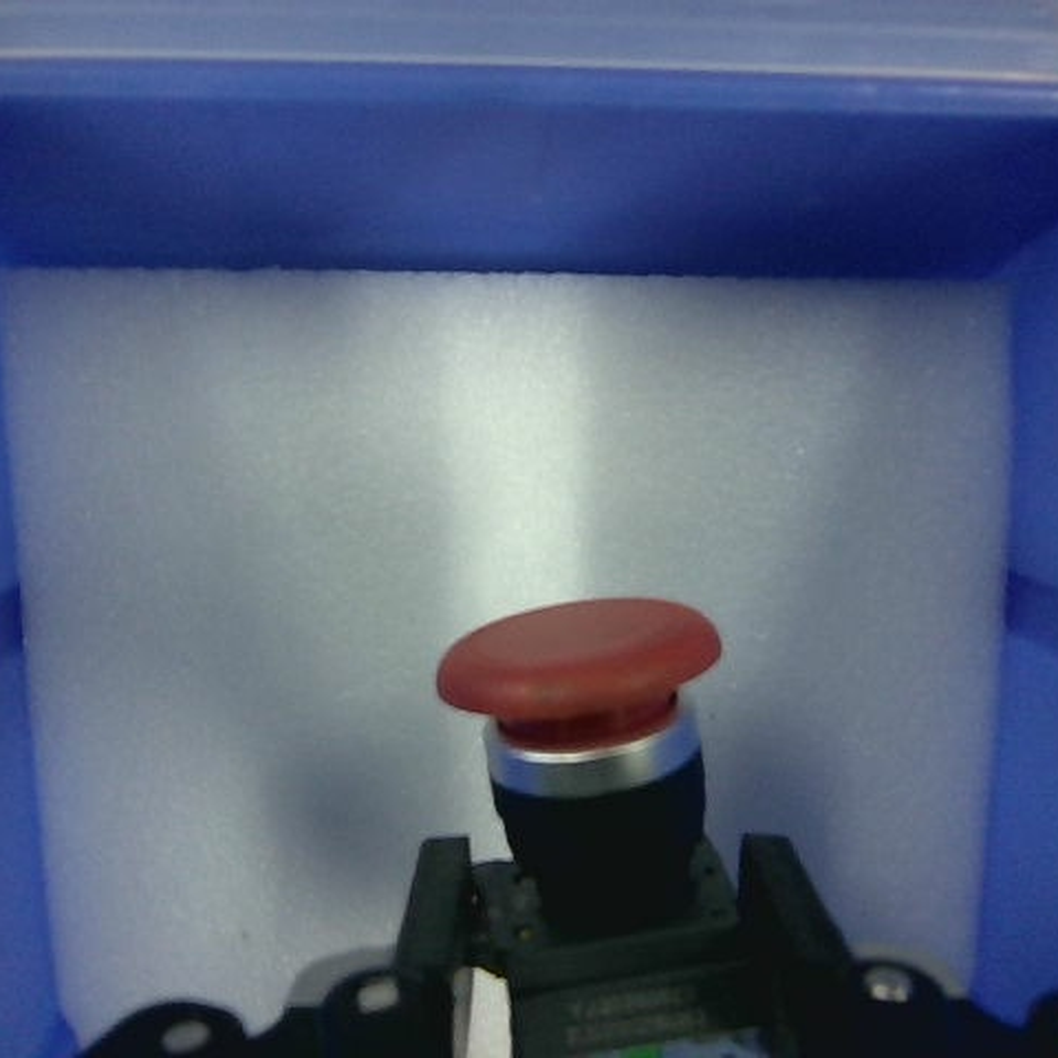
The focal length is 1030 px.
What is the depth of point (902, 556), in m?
0.187
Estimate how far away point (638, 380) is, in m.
0.180
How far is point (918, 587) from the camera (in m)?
0.188
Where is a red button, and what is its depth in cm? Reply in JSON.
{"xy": [576, 673], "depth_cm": 14.1}
